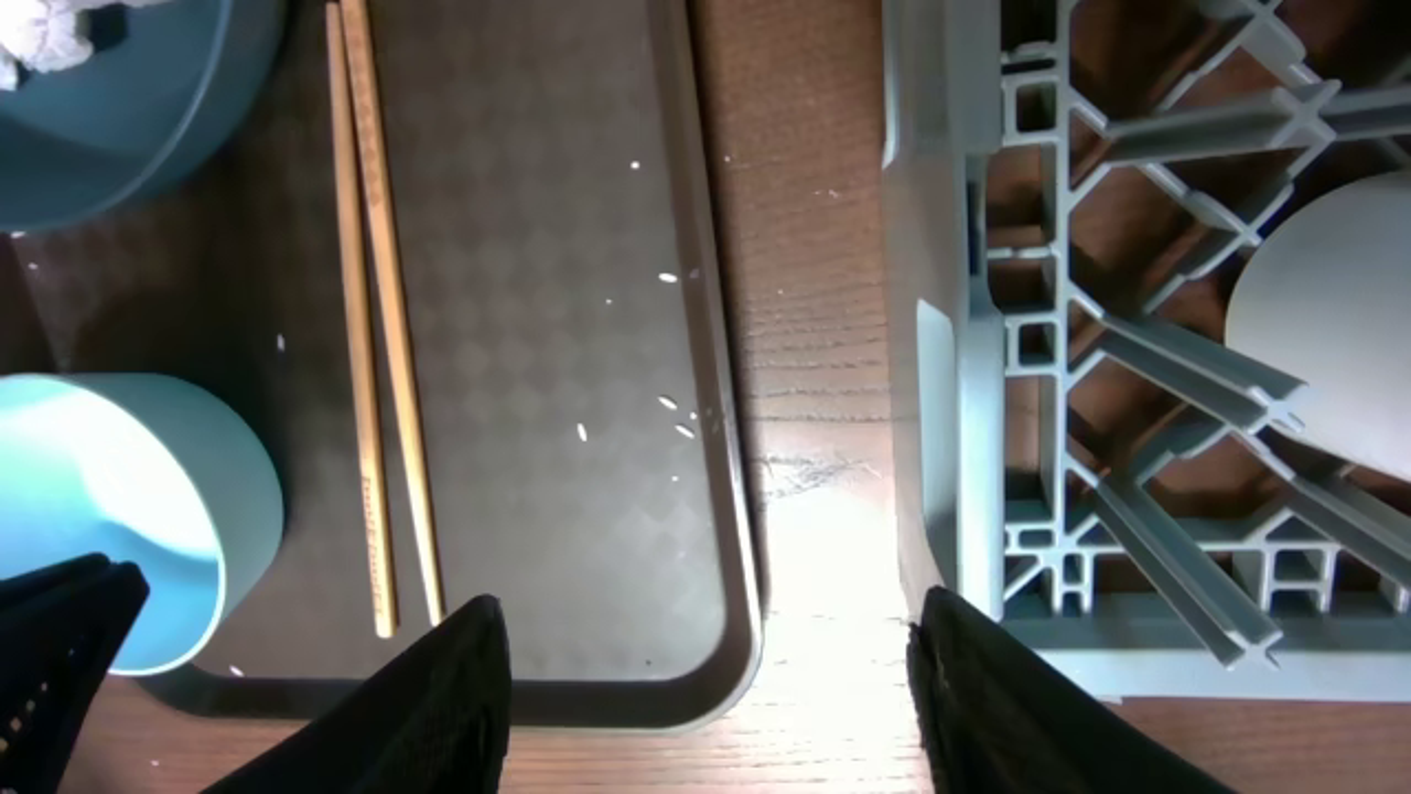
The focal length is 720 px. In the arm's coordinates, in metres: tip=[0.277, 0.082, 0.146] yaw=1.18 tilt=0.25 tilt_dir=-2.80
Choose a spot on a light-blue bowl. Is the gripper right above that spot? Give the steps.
Light-blue bowl: at (139, 484)
Spot straight below the gripper: (781, 387)
Gap right in the picture ~ -0.271 m
Gap up in the picture ~ -0.056 m
Picture right, in the arm's axes = (cos(yaw), sin(yaw)) = (cos(1.18), sin(1.18)) = (0.381, 0.925)
Picture up, in the arm's axes = (-sin(yaw), cos(yaw)) = (-0.925, 0.381)
Move = gap right * picture right + gap up * picture up = -0.271 * (0.381, 0.925) + (-0.056) * (-0.925, 0.381) = (-0.051, -0.272) m
Target = tip + move = (0.277, 0.082) + (-0.051, -0.272) = (0.226, -0.190) m
Distance to move = sqrt((-0.051)**2 + (-0.272)**2) = 0.277 m
Lined up (within 0.02 m)? 0.277 >= 0.02, so no
